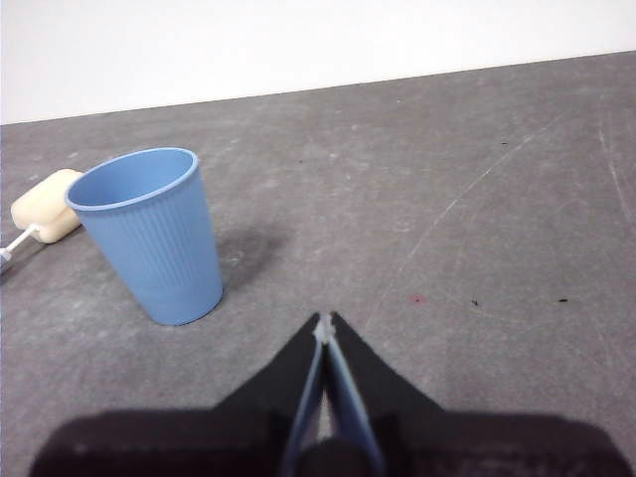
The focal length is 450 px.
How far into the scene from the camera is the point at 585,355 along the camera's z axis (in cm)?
24.4

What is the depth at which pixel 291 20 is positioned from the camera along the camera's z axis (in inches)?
27.33

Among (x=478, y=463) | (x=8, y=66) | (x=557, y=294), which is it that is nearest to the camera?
(x=478, y=463)

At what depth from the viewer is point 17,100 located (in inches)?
33.07

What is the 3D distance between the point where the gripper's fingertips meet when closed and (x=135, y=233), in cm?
17.3

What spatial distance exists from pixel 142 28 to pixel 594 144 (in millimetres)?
678

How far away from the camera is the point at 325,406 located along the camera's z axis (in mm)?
243

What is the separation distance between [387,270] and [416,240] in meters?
0.04

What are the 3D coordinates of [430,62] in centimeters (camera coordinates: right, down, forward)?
(16.4, -27.4, 70.2)

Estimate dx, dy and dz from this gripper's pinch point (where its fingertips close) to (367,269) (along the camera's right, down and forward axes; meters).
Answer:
(0.031, -0.001, 0.201)

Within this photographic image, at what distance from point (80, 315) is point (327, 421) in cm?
22.0

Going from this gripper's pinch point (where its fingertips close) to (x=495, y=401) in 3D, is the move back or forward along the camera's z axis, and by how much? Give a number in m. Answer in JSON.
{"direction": "forward", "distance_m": 0.096}

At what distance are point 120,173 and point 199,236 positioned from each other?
0.08 metres

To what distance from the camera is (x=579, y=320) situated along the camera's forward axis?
10.37 inches

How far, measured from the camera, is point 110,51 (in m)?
0.76

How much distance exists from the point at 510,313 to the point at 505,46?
54.0 centimetres

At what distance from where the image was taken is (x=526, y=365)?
24.4 cm

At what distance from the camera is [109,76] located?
2.582 ft

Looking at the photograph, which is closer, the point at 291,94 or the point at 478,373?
the point at 478,373

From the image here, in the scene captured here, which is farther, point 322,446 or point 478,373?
point 478,373

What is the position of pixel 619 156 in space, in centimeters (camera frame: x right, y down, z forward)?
(26.5, -7.3, 40.6)

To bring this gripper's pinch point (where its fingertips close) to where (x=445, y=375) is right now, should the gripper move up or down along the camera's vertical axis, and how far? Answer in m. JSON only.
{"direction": "down", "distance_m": 0.050}

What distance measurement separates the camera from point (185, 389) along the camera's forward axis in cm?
27.0

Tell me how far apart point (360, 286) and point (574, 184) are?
0.694 ft

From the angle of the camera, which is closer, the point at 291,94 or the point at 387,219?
the point at 387,219

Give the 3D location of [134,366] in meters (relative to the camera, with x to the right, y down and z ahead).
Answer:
(-0.124, 0.084, 0.292)

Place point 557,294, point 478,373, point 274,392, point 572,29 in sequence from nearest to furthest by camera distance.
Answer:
point 274,392, point 478,373, point 557,294, point 572,29
